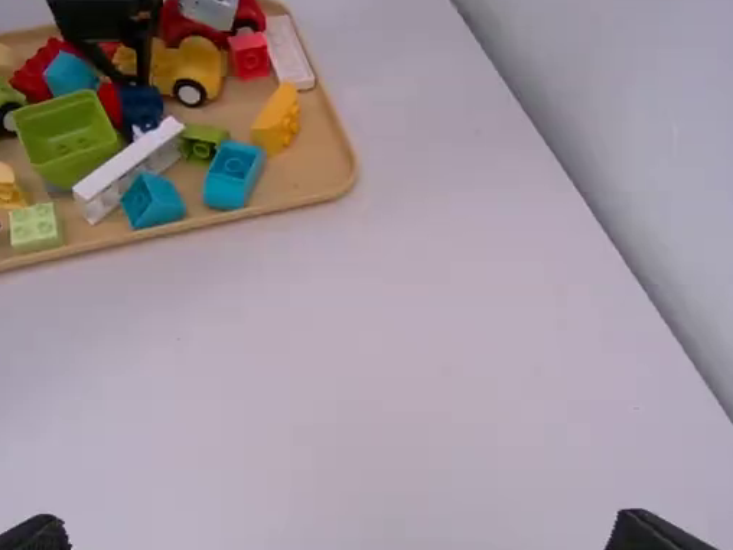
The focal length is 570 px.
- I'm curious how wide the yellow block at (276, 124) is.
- 3.4 centimeters
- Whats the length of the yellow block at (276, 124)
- 5.2 centimeters
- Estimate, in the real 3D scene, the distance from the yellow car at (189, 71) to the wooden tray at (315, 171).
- 14.3 centimeters
